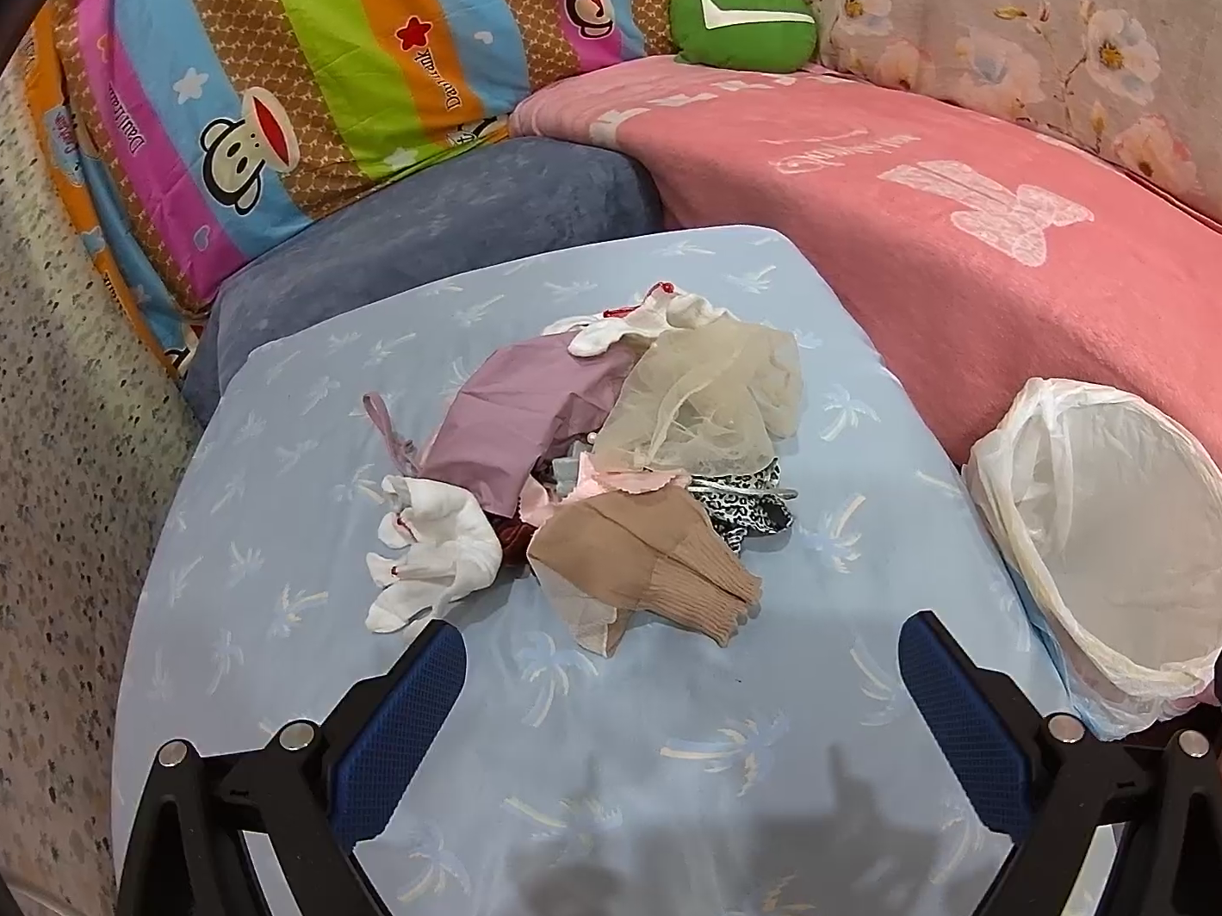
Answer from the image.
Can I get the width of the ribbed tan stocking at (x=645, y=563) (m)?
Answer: approx. 0.065 m
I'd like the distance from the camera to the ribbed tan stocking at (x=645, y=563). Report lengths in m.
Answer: approx. 0.236 m
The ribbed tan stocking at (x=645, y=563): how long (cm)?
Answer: approx. 10.5 cm
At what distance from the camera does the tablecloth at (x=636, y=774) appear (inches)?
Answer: approx. 8.3 in
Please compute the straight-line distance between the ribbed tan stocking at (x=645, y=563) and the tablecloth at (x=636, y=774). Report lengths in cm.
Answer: approx. 9.9 cm
